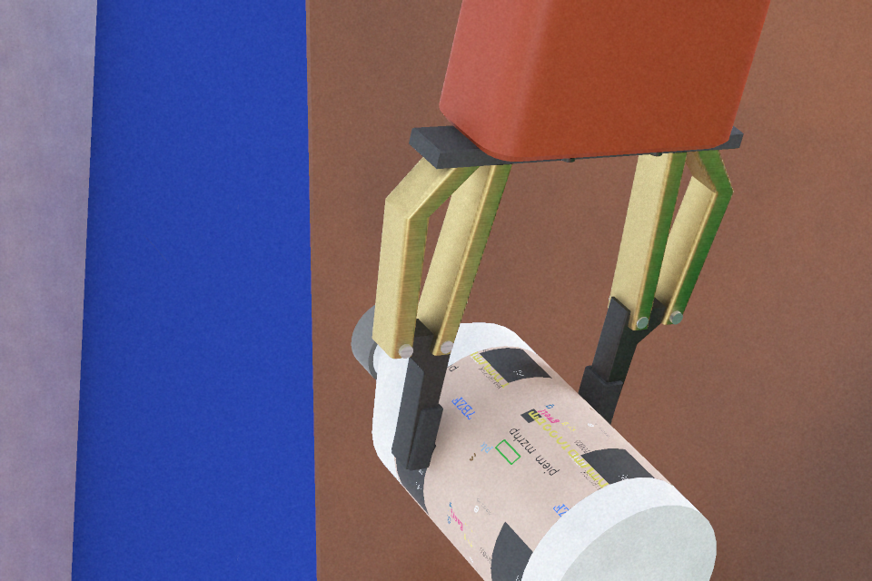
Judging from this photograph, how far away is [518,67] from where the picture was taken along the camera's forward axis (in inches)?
23.29

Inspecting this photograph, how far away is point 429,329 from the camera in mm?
649

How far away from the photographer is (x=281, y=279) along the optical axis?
5.805 ft

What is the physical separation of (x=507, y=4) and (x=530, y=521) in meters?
0.161

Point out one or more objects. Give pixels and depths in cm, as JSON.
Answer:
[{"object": "bottle", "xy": [535, 471], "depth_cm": 64.5}]

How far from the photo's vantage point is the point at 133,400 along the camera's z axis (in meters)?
1.719

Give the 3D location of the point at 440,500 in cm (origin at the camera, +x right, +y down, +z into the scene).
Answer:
(0.1, 6.9, 67.2)

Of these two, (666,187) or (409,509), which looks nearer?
(666,187)

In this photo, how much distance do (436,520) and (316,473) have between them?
0.602 ft

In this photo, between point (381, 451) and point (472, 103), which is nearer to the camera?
point (472, 103)

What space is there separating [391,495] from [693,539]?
0.229 meters

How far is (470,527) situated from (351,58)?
0.362m

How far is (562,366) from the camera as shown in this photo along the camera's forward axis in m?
0.876

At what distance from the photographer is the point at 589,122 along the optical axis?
0.612 m

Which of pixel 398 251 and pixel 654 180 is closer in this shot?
pixel 398 251

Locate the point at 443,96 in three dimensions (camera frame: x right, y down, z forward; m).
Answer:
(0.002, -0.059, 0.621)

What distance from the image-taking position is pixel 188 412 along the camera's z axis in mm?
1711

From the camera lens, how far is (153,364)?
1.736 metres
